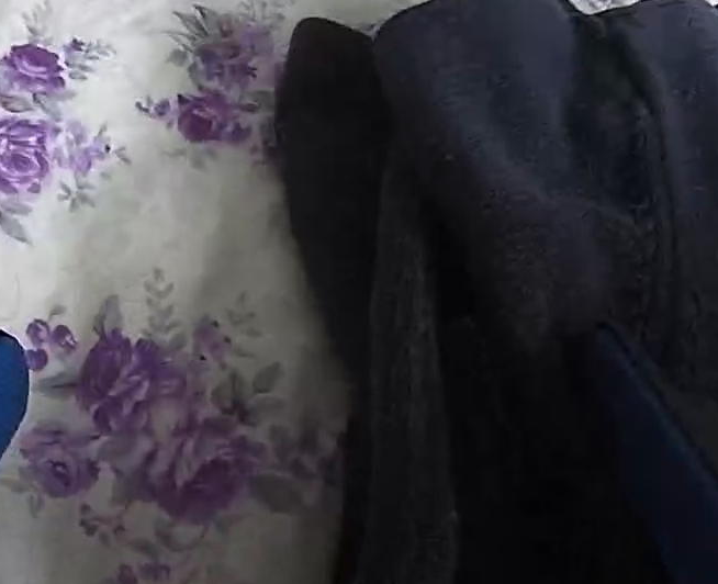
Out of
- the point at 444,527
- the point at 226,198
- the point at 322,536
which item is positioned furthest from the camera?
the point at 226,198

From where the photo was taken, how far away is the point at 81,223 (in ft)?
0.44

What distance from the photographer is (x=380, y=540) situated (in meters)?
0.10

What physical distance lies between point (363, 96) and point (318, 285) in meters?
0.05

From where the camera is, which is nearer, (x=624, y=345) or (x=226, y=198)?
(x=624, y=345)

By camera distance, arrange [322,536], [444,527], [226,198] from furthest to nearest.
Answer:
[226,198]
[322,536]
[444,527]

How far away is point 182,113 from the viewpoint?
0.16m

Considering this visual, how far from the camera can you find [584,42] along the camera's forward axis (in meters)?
0.15

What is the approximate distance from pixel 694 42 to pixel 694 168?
0.04m

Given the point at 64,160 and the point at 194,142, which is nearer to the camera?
the point at 64,160

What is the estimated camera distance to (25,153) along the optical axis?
13.2 cm

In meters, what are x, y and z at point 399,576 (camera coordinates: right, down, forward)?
(0.006, 0.042, 0.092)

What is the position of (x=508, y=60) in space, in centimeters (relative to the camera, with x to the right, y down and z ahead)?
(3.2, -4.8, 13.5)

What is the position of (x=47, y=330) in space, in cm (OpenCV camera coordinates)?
(-5.9, 0.9, 12.0)

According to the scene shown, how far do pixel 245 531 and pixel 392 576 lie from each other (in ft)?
0.11

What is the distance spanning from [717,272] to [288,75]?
4.41 inches

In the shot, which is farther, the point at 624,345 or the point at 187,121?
the point at 187,121

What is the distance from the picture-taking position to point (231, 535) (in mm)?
115

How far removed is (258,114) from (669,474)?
0.426ft

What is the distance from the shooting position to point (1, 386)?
0.10m

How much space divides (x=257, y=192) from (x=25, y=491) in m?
0.09

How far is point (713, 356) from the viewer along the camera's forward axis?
0.12 metres

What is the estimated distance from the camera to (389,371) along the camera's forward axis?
4.34 inches
